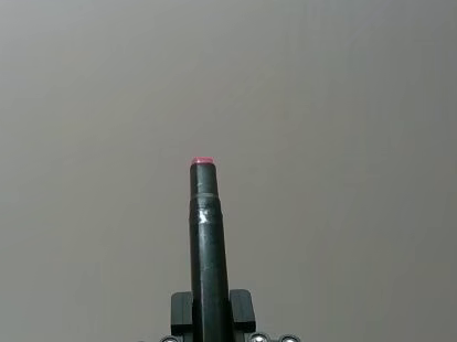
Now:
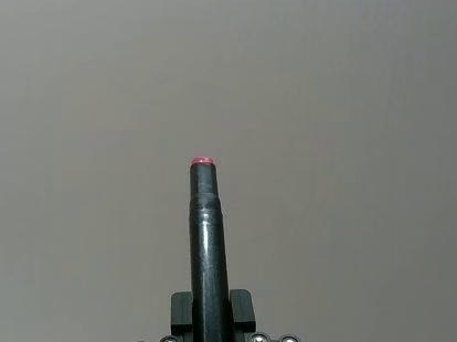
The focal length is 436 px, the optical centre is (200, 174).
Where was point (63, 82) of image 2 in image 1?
[15, 147]
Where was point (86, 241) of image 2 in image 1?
[50, 301]
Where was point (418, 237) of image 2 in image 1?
[356, 279]
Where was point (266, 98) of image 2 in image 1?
[207, 155]
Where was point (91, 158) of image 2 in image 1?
[48, 220]
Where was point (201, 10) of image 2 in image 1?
[140, 74]
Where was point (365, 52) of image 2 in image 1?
[293, 108]
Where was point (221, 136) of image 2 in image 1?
[169, 193]
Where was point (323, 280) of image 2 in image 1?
[275, 325]
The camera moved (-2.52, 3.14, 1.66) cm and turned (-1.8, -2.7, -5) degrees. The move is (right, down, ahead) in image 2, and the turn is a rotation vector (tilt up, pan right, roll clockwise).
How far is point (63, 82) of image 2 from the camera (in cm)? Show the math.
Same point in image 1: (15, 147)
Lens distortion: small
Corrected for the turn = (15, 147) rotated by (1.8, 2.7, 5) degrees = (42, 119)
Parallax in y = 119 - 82 = 37 px
Pixels from centre = 119 - 174 = -55 px
Depth = (focal length × move down - pixels from centre × move ahead) / parallax = (436 × 3.14 - (-55) × 1.66) / 37 = (1369.04 - (-91.3)) / 37 = 1460.34 / 37 = 39.5 cm
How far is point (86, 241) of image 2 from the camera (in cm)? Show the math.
Same point in image 1: (50, 301)
Lens distortion: small
Corrected for the turn = (50, 301) rotated by (1.8, 2.7, 5) degrees = (64, 272)
Parallax in y = 272 - 241 = 31 px
Pixels from centre = 272 - 174 = 98 px
Depth = (focal length × move down - pixels from centre × move ahead) / parallax = (436 × 3.14 - 98 × 1.66) / 31 = (1369.04 - 162.68) / 31 = 1206.36 / 31 = 38.9 cm
